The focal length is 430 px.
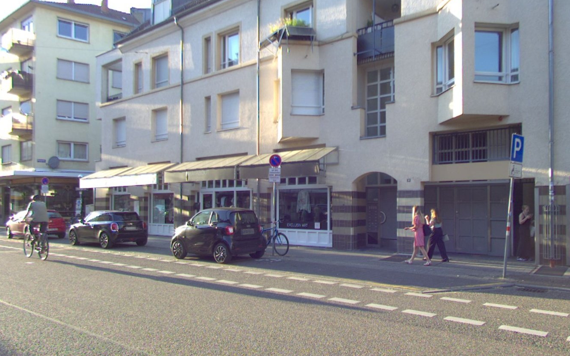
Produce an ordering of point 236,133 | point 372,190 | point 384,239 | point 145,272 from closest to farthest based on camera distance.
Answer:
point 145,272 → point 384,239 → point 372,190 → point 236,133

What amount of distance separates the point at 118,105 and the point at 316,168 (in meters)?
15.5

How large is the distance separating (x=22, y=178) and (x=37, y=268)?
84.8 feet

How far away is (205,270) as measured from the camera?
10855mm

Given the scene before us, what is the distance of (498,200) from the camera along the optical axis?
13.1 meters

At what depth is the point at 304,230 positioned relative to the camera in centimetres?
1632

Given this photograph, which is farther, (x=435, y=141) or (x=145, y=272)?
(x=435, y=141)

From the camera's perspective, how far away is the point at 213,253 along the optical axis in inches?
478

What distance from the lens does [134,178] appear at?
2124 centimetres

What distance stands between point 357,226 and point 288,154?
3857 millimetres

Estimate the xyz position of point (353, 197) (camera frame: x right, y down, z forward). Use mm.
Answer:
(2420, 669, 14839)

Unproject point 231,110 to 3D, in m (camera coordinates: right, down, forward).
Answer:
(-2.38, -2.94, 19.29)

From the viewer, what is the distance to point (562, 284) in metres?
8.54

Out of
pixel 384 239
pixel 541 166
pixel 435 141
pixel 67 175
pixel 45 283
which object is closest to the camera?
pixel 45 283

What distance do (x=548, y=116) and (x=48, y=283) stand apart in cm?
1244

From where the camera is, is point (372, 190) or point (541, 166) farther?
point (372, 190)

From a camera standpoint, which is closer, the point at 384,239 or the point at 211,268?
the point at 211,268

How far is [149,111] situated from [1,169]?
2164 centimetres

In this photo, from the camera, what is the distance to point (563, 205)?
10.8 metres

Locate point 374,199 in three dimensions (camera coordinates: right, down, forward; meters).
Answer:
(3.49, 0.82, 16.41)

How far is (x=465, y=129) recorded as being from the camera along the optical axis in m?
12.6

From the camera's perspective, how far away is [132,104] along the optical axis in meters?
24.1

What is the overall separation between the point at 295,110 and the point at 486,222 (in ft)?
25.0
